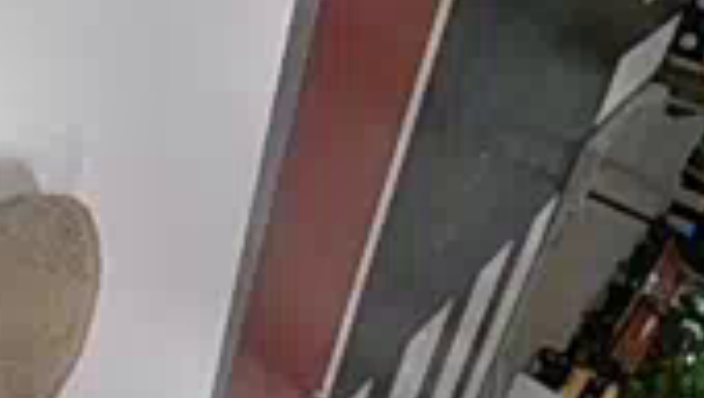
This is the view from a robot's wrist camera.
Depth to the spot at pixel [113, 93], please. Answer in m.
Answer:
0.37
whats closer to the camera the spot at pixel [412, 51] or the spot at pixel [664, 387]
Answer:
spot at pixel [412, 51]
how far away is the spot at pixel [449, 26] from the camera in this shot
Answer in m.
Answer:
3.18
What is the distance between the spot at pixel [424, 225] and the spot at pixel [664, 387], measured point to point? Answer in m.
Answer:
6.95
